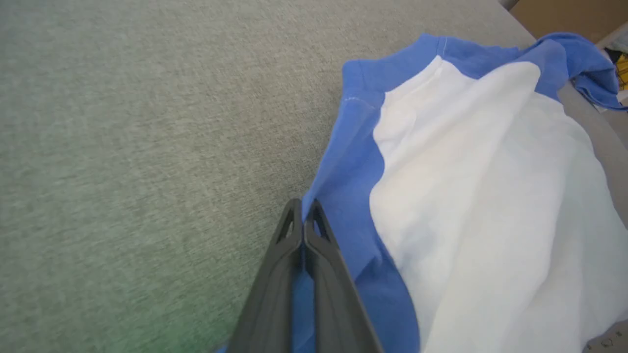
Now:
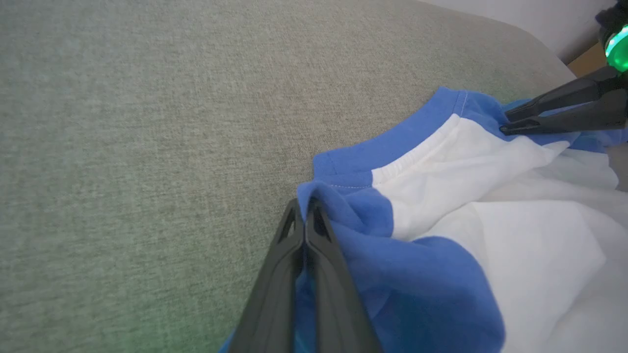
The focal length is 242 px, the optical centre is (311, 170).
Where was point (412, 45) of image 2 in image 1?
[322, 20]
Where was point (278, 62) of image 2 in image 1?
[137, 76]
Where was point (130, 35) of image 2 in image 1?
out of view
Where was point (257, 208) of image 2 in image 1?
[109, 288]
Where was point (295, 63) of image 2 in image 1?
[160, 74]
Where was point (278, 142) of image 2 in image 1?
[135, 190]
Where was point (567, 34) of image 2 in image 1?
out of view
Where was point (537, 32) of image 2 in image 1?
out of view
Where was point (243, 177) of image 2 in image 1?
[86, 251]
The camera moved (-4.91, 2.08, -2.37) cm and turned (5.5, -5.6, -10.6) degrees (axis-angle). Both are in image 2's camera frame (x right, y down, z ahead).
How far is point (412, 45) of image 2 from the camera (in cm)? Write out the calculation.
Match in image 1: (322, 20)
Lens distortion: small
Corrected for the turn = (322, 20) rotated by (-5.5, 5.6, 10.6) degrees = (369, 55)
Parallax in x = 369 - 412 = -43 px
Pixels from centre = 369 - 311 = 58 px
Depth = (focal length * move right - pixels from centre * move ahead) / parallax = (242 * (-4.91) - 58 * (-2.37)) / (-43) = (-1188.22 - (-137.46)) / (-43) = -1050.76 / (-43) = 24.4 cm
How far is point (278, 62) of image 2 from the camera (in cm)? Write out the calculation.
Match in image 1: (137, 76)
Lens distortion: small
Corrected for the turn = (137, 76) rotated by (-5.5, 5.6, 10.6) degrees = (192, 81)
Parallax in x = 192 - 278 = -86 px
Pixels from centre = 192 - 311 = -119 px
Depth = (focal length * move right - pixels from centre * move ahead) / parallax = (242 * (-4.91) - (-119) * (-2.37)) / (-86) = (-1188.22 - 282.03) / (-86) = -1470.25 / (-86) = 17.1 cm
